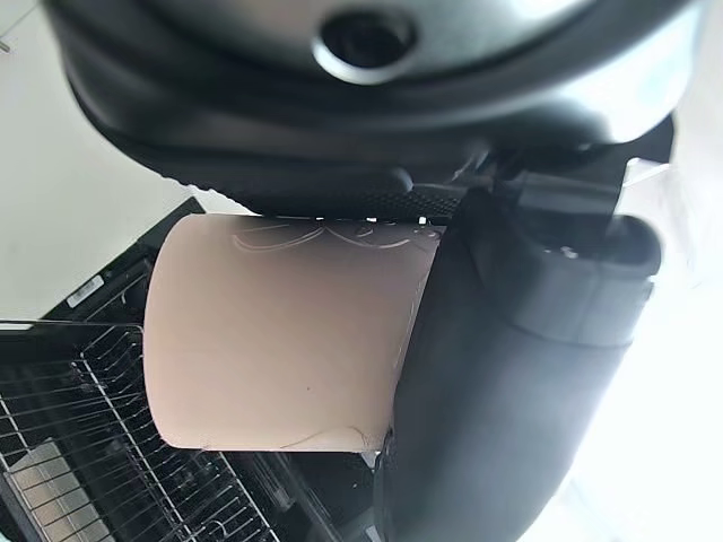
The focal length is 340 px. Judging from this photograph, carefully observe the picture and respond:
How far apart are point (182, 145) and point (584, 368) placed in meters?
0.077

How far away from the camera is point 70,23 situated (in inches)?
1.64

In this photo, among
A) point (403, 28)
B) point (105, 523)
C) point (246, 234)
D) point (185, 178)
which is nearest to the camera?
point (403, 28)

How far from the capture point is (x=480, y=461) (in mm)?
70

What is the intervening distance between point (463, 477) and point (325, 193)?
0.068 meters

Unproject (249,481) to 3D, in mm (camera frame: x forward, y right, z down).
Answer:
(471, -177, 275)

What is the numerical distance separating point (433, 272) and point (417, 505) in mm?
55

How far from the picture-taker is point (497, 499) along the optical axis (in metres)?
0.073

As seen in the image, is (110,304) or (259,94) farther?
(110,304)

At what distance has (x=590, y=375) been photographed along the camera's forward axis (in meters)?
0.060

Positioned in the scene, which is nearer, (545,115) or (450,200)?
(545,115)

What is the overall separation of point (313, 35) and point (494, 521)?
96 mm

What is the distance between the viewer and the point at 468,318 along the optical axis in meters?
0.062

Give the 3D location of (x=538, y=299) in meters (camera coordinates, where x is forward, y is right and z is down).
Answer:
(0.054, 0.026, 0.003)

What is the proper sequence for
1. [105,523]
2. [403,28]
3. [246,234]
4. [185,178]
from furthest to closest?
[105,523]
[246,234]
[185,178]
[403,28]

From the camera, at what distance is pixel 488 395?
64 mm

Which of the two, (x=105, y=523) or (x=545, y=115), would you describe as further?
(x=105, y=523)

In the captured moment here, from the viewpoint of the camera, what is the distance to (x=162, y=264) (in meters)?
0.091

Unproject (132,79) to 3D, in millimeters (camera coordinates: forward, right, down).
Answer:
(47, -34, -28)

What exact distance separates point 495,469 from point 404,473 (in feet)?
0.071

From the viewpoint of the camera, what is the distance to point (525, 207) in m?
0.054

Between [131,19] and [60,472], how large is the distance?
0.658m

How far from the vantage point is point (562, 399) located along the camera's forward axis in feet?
0.203
